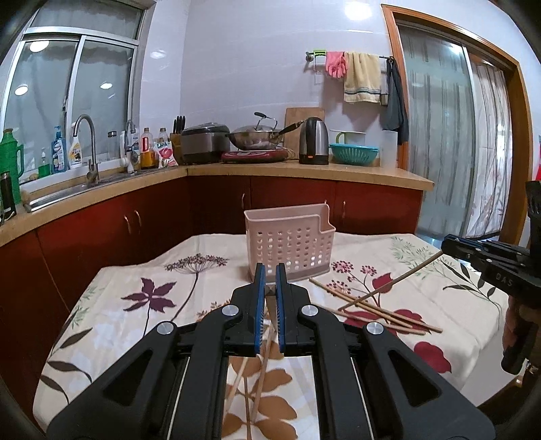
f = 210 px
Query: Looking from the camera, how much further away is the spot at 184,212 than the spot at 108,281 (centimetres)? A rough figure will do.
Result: Estimated 62cm.
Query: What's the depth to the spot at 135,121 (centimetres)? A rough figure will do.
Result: Somewhere near 116cm.
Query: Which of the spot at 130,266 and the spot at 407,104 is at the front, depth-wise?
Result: The spot at 130,266 is closest.
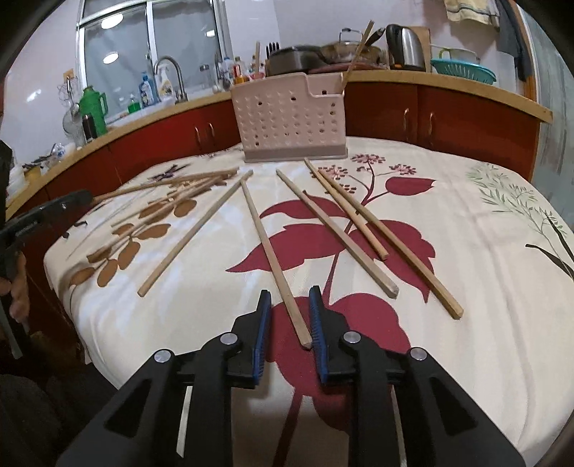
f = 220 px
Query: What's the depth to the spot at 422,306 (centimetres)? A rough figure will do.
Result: Somewhere near 11cm.
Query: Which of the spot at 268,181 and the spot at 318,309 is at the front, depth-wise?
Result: The spot at 318,309 is closest.
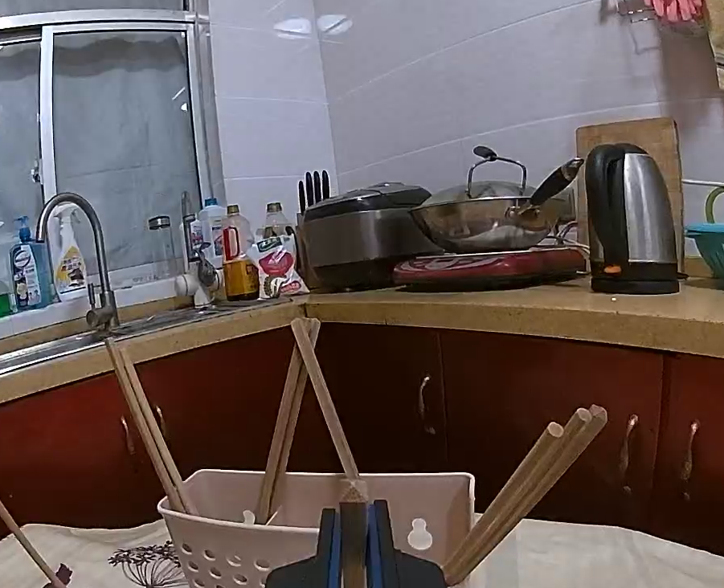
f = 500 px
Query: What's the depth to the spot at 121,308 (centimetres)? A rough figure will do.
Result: Somewhere near 128cm.
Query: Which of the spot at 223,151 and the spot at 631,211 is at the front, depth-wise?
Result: The spot at 631,211 is closest.
